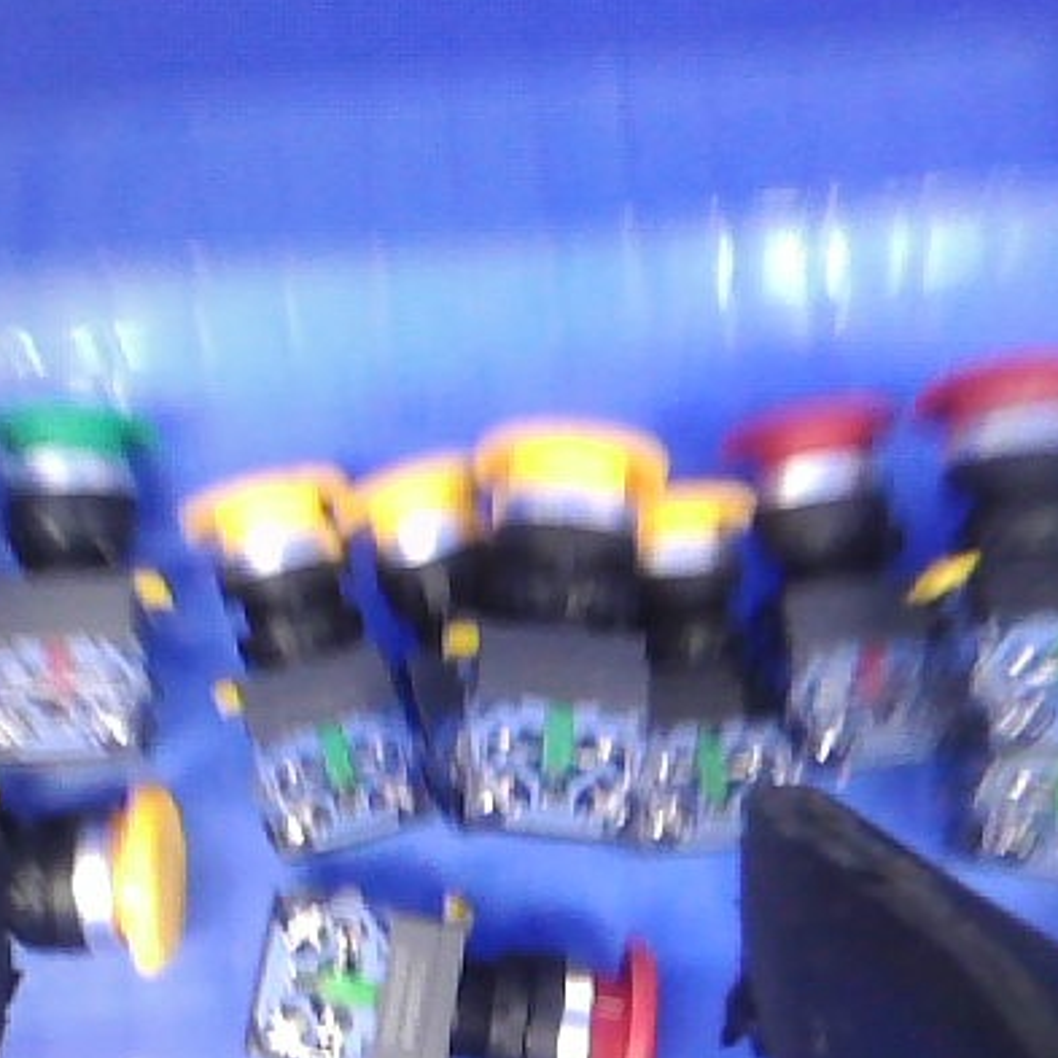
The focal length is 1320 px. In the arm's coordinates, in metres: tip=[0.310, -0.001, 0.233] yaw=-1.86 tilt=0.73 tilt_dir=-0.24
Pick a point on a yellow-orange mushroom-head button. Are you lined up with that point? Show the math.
Yellow-orange mushroom-head button: pixel (146, 876)
Where the gripper would land, going straight down: (358, 1040)
Offset right in the image ≈ -0.043 m
Offset up in the image ≈ 0.029 m
Image right, in the arm's axes = (cos(yaw), sin(yaw)) = (cos(-1.86), sin(-1.86)) = (-0.285, -0.958)
Image up, in the arm's axes = (-sin(yaw), cos(yaw)) = (0.958, -0.285)
Move = offset right × image right + offset up × image up = -0.043 × (-0.285, -0.958) + 0.029 × (0.958, -0.285) = (0.040, 0.033) m
Goal = tip + move = (0.310, -0.001) + (0.040, 0.033) = (0.350, 0.032) m
Distance to move = √(0.040² + 0.033²) = 0.052 m
Lined up (within 0.02 m)? 0.052 ≥ 0.02, so no
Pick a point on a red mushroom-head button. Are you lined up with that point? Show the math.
Red mushroom-head button: pixel (625, 1037)
Where the gripper would land, going straight down: (358, 1040)
Offset right in the image ≈ 0.054 m
Offset up in the image ≈ 0.001 m
Image right, in the arm's axes = (cos(yaw), sin(yaw)) = (cos(-1.86), sin(-1.86)) = (-0.285, -0.958)
Image up, in the arm's axes = (-sin(yaw), cos(yaw)) = (0.958, -0.285)
Move = offset right × image right + offset up × image up = 0.054 × (-0.285, -0.958) + 0.001 × (0.958, -0.285) = (-0.014, -0.052) m
Goal = tip + move = (0.310, -0.001) + (-0.014, -0.052) = (0.296, -0.053) m
Distance to move = √((-0.014)² + (-0.052)²) = 0.054 m
Lined up (within 0.02 m)? 0.054 ≥ 0.02, so no
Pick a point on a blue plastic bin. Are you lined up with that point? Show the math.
Blue plastic bin: pixel (383, 235)
Where the gripper would land, going straight down: (358, 1040)
Offset right in the image ≈ 0.001 m
Offset up in the image ≈ 0.168 m
Image right, in the arm's axes = (cos(yaw), sin(yaw)) = (cos(-1.86), sin(-1.86)) = (-0.285, -0.958)
Image up, in the arm's axes = (-sin(yaw), cos(yaw)) = (0.958, -0.285)
Move = offset right × image right + offset up × image up = 0.001 × (-0.285, -0.958) + 0.168 × (0.958, -0.285) = (0.161, -0.049) m
Goal = tip + move = (0.310, -0.001) + (0.161, -0.049) = (0.471, -0.050) m
Distance to move = √(0.161² + (-0.049)²) = 0.168 m
Lined up (within 0.02 m)? 0.168 ≥ 0.02, so no
